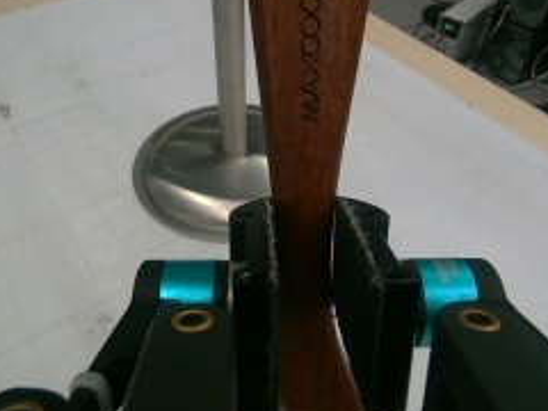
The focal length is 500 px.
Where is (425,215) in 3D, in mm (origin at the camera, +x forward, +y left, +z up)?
(345, -104, -7)

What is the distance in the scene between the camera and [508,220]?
13.55 inches

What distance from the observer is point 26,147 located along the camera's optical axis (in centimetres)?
38.3

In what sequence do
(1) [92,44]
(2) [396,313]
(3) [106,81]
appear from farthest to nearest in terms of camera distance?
(1) [92,44] → (3) [106,81] → (2) [396,313]

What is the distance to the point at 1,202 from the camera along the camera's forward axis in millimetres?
342

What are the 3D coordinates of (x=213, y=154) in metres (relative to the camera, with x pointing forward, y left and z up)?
(0.373, 0.046, 0.038)

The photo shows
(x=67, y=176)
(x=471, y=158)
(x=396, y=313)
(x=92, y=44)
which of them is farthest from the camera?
(x=92, y=44)

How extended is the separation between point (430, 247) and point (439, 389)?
0.268 meters

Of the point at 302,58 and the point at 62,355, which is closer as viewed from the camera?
the point at 302,58

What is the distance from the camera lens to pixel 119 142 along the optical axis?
39.0 centimetres

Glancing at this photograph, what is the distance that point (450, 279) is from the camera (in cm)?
8.0

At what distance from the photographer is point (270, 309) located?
74 millimetres

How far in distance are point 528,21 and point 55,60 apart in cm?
145.9

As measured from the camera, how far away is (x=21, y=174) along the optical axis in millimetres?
361

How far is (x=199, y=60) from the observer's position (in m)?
0.475

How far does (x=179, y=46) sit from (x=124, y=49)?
0.176 feet

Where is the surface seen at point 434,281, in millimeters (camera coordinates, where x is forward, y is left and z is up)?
(80, -26, -12)

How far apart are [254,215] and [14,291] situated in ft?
0.843

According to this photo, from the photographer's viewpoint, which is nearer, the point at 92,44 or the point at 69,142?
the point at 69,142

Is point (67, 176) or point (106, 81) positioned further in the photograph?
point (106, 81)

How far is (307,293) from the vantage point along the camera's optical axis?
0.098 meters

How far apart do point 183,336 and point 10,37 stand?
0.540m

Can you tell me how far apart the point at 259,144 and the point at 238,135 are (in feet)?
0.103
